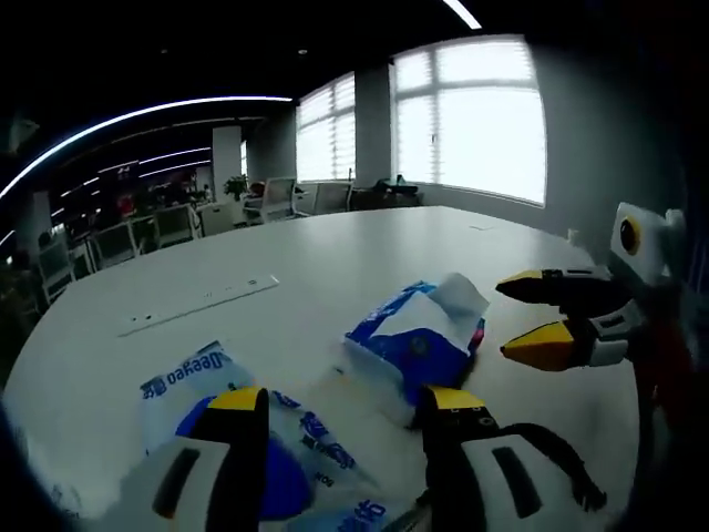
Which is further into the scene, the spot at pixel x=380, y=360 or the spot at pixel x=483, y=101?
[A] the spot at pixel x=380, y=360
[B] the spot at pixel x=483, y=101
B

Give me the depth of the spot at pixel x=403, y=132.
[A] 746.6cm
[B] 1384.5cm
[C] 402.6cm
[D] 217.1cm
D

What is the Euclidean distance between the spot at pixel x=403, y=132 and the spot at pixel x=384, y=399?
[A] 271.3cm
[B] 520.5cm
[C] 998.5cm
A

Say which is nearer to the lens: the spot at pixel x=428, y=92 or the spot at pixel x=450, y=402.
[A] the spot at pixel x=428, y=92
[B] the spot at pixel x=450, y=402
B

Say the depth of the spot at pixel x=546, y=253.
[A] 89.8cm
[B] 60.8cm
B

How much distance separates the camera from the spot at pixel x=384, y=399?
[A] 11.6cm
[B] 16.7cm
B

